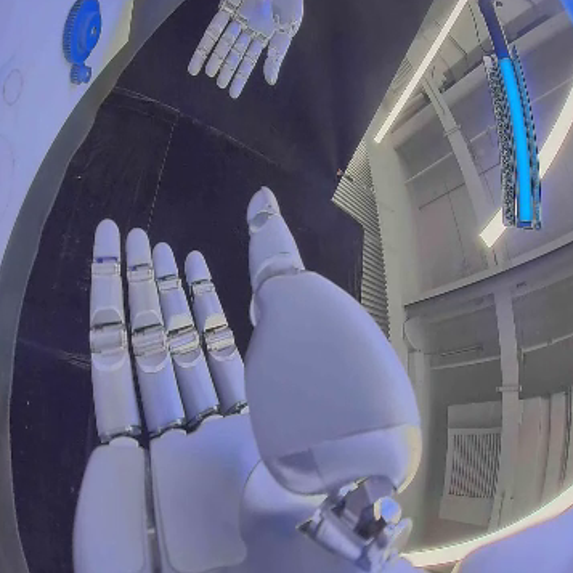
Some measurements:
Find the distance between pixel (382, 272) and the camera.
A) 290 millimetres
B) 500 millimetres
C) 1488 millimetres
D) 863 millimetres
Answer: C) 1488 millimetres
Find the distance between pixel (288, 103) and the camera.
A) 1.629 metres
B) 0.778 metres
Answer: B) 0.778 metres
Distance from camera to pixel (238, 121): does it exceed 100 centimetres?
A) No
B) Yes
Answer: A) No
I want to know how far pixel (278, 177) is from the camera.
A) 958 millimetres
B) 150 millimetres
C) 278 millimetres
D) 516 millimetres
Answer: A) 958 millimetres
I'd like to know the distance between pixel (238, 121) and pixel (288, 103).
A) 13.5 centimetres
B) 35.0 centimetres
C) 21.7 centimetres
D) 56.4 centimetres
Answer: C) 21.7 centimetres
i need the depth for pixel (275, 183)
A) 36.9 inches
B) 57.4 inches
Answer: A) 36.9 inches
